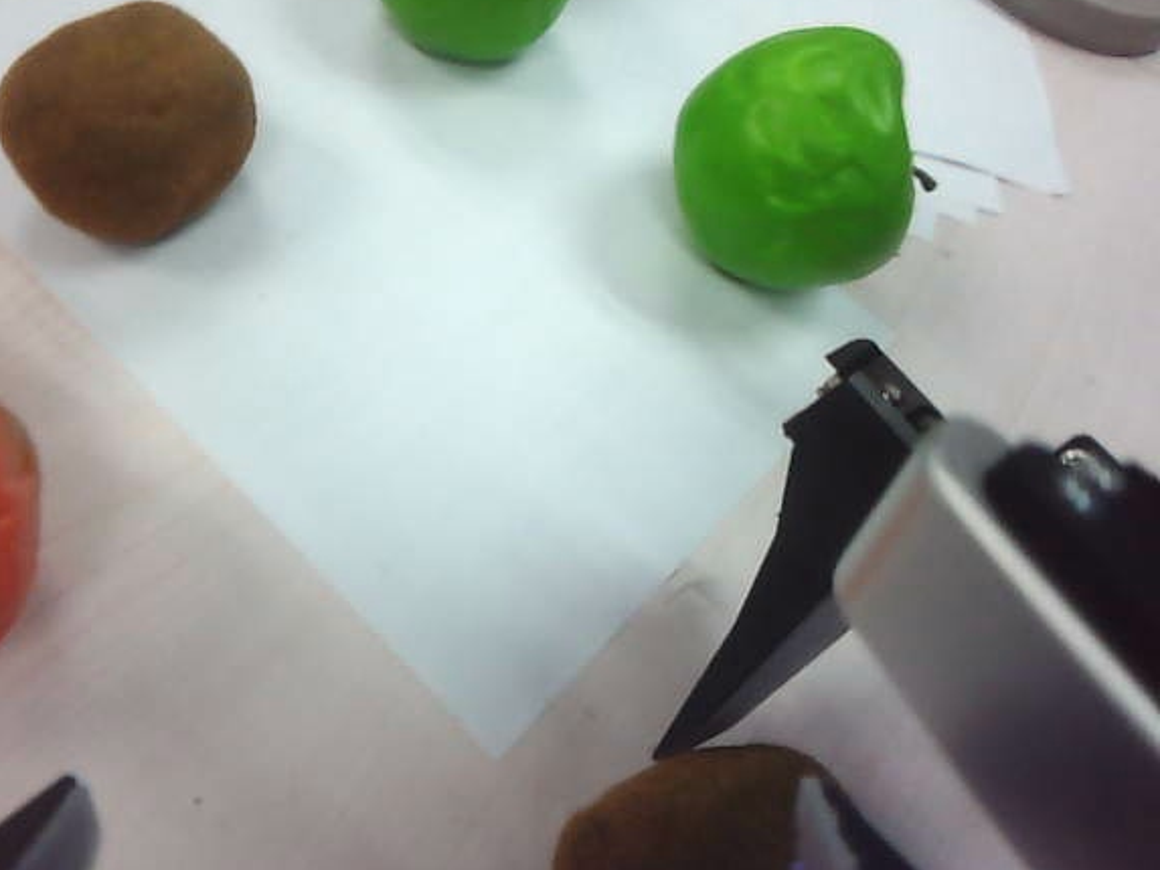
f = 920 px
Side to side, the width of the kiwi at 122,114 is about 7 cm.
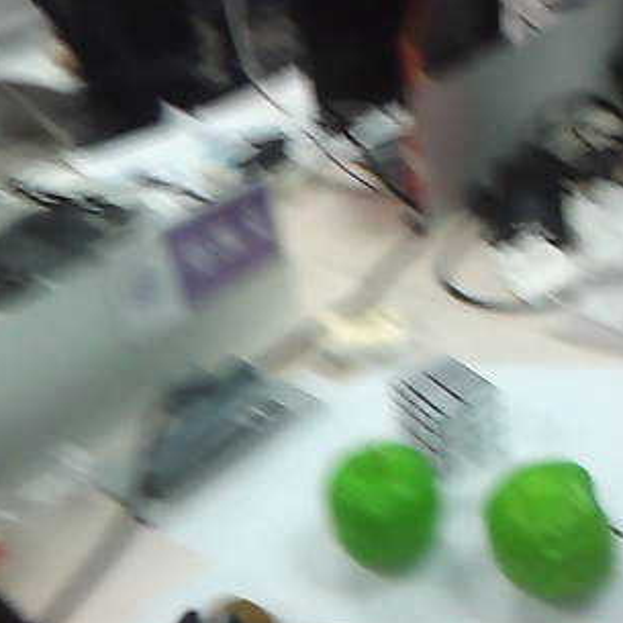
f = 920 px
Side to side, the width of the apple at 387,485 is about 7 cm.
